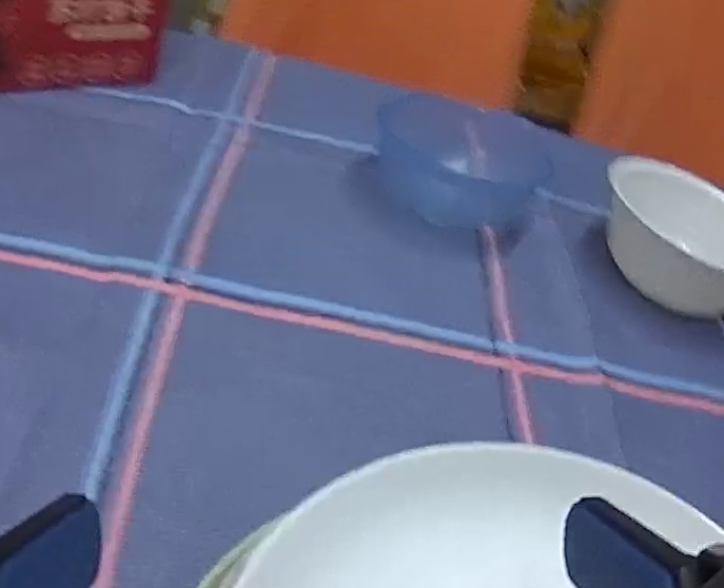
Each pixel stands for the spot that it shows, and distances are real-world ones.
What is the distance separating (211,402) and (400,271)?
0.433 feet

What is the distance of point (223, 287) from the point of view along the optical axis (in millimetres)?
331

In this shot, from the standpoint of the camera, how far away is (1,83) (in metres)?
0.408

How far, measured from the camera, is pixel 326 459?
0.271m

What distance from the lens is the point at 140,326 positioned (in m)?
0.298

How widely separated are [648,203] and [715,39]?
663mm

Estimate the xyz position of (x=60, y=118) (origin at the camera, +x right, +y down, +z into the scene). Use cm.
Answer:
(-16.6, -9.8, 40.6)

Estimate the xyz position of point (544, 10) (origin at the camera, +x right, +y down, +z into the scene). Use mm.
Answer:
(310, -483, 1253)

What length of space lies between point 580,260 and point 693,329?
7.6 centimetres

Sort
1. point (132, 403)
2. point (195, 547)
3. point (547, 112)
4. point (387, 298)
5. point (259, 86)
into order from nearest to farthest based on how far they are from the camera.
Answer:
point (195, 547) → point (132, 403) → point (387, 298) → point (259, 86) → point (547, 112)

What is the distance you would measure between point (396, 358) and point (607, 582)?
0.204 m

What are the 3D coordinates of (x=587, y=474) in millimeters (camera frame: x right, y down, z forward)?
(71, 57, 236)

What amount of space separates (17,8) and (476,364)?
0.309 metres

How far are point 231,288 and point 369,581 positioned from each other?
156 mm

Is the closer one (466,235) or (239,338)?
(239,338)

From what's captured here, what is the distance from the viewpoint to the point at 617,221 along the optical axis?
0.418 m

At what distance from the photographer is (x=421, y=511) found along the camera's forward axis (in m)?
0.226

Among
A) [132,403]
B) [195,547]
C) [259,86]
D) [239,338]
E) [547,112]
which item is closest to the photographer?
[195,547]

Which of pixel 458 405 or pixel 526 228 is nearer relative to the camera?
pixel 458 405

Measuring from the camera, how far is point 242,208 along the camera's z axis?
384 mm

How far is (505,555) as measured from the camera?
232mm

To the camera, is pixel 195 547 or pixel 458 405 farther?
pixel 458 405

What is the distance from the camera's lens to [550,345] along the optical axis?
36.2 centimetres
